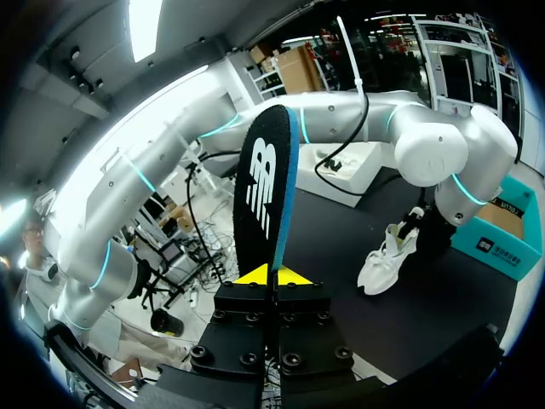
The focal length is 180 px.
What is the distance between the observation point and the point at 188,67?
3.307 metres

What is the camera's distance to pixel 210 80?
388.3 centimetres

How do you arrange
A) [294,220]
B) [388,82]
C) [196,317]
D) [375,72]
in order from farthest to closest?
[375,72]
[388,82]
[196,317]
[294,220]

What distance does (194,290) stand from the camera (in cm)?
166.5

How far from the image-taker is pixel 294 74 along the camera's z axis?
9.562 feet

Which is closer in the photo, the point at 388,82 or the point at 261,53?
the point at 388,82

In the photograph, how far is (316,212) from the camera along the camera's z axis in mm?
736

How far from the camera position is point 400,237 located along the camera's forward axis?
35.2cm

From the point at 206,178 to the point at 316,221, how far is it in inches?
142.69

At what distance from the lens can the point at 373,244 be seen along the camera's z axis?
510mm

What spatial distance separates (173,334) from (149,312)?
79.4 centimetres

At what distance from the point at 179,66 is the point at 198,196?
343.4 cm

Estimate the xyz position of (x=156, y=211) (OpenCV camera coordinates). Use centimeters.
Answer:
(-284.1, 26.3, 369.5)

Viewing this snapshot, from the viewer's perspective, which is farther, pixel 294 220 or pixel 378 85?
pixel 378 85

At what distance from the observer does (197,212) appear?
9.940 ft

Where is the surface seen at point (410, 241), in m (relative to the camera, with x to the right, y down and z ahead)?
(0.336, 0.100, 0.340)

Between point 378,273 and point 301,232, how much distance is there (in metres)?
0.361
